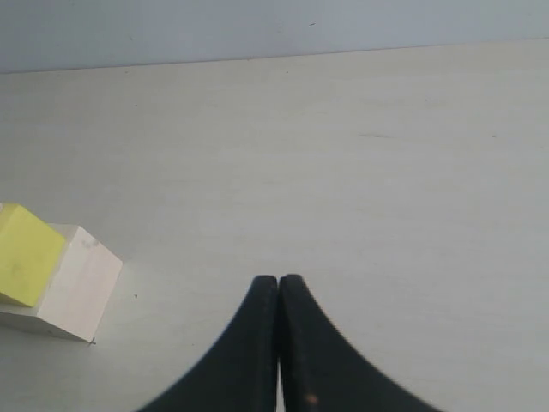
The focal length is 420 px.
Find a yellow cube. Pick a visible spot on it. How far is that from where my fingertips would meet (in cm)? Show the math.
Where the fingertips would meet: pixel (278, 308), depth ≈ 12.0 cm
Yellow cube: pixel (31, 246), depth ≈ 32.6 cm
Ahead = object depth − fingertip depth = 32.6 − 12.0 = 20.6 cm
Right of the fingertips ≈ -18.7 cm
Down from the fingertips ≈ 1.0 cm
Straight-line distance = √(ahead² + right² + down²) = √(20.6² + (-18.7)² + 1.0²) = 27.8 cm
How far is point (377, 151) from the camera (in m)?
0.45
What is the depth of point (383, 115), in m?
0.48
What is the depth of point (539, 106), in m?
0.45
